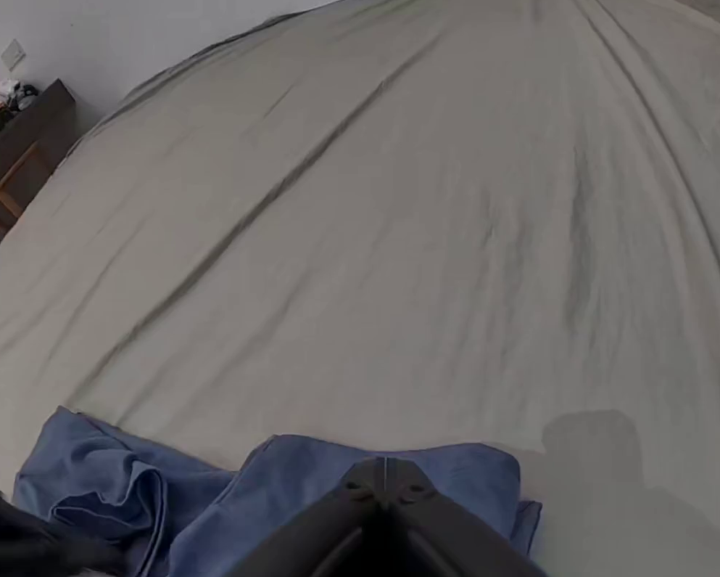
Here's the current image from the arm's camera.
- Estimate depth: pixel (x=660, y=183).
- 27.6 cm
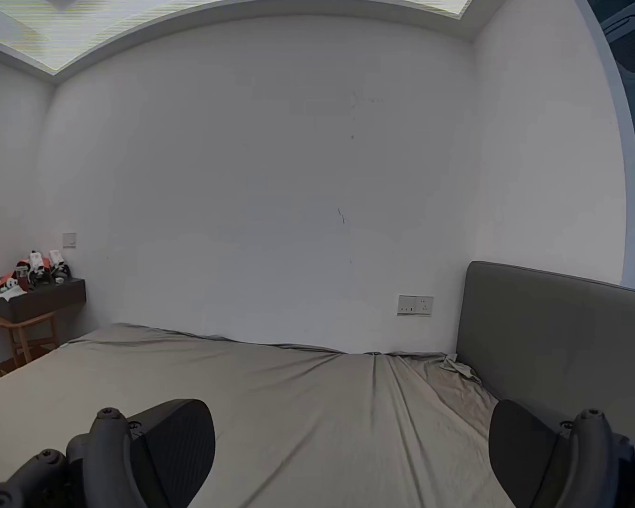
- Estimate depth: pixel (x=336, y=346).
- 125.7 cm
